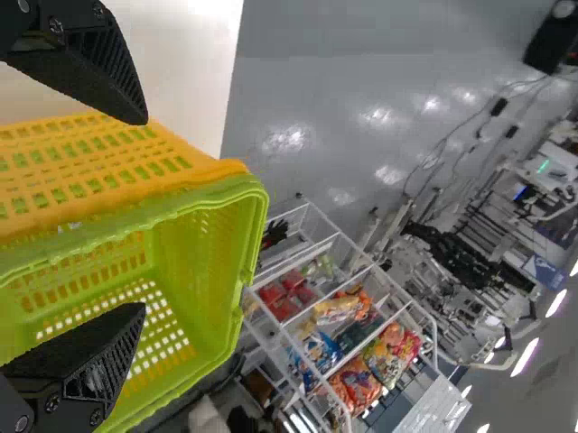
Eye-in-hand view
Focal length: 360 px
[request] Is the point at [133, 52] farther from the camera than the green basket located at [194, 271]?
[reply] no
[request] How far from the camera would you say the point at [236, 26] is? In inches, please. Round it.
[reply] 17 inches
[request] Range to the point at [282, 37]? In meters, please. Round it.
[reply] 1.40 meters
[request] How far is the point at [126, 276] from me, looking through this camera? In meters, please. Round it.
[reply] 0.54 meters
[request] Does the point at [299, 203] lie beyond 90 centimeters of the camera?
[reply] yes
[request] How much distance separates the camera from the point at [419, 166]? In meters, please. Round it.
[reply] 3.49 meters
